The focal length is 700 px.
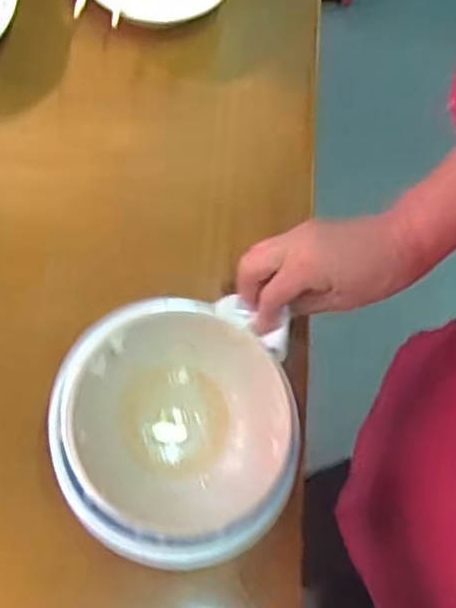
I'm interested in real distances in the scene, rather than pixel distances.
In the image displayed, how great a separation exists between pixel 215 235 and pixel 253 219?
41 millimetres

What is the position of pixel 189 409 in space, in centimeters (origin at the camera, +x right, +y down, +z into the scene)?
(-2.8, 6.9, 46.7)

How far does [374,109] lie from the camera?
1727mm

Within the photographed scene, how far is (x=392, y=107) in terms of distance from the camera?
173.3 centimetres

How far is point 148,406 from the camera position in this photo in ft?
1.515

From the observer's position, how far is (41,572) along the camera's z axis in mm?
491

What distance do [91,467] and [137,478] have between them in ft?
0.101

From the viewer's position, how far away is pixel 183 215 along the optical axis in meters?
0.622

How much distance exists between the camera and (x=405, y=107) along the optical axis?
1735 millimetres

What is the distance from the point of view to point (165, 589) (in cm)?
50.9

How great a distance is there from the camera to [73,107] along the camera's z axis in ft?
2.034

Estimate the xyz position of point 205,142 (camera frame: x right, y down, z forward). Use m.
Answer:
(-0.024, -0.149, 0.645)

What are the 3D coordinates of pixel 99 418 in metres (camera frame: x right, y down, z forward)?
(-0.085, 0.074, 0.451)

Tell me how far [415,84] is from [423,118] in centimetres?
8.5

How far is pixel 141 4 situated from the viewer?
24.07 inches

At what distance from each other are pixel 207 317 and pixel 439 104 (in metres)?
1.458
